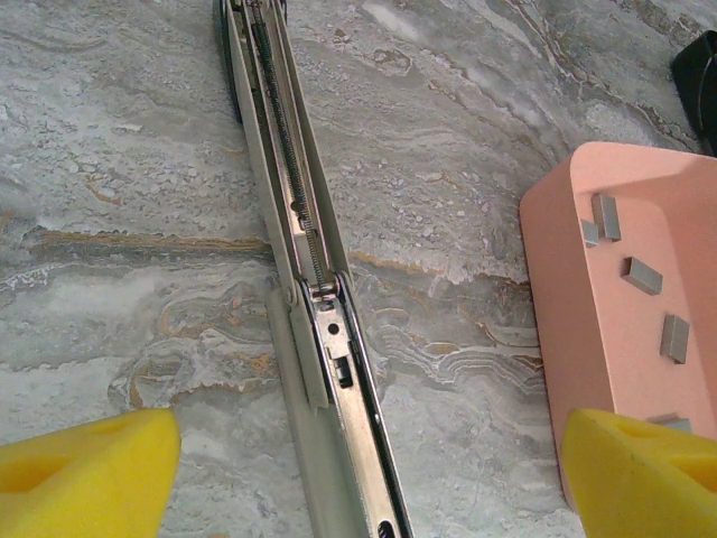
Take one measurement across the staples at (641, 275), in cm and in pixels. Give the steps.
Real size ≈ 2.7 cm
Endpoints: (623, 263), (661, 289)
Size in pixels = √((661 − 623)² + (289 − 263)²) = 46 px
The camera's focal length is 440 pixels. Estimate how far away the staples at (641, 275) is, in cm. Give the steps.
Distance = focal length × real size ÷ size in pixels = 440 × 2.7 ÷ 46 = 25.8 cm
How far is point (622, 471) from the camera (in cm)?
7.3
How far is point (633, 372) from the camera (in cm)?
23.5
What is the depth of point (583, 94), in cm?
27.8
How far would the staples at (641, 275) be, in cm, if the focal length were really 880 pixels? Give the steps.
Distance = focal length × real size ÷ size in pixels = 880 × 2.7 ÷ 46 = 51.7 cm
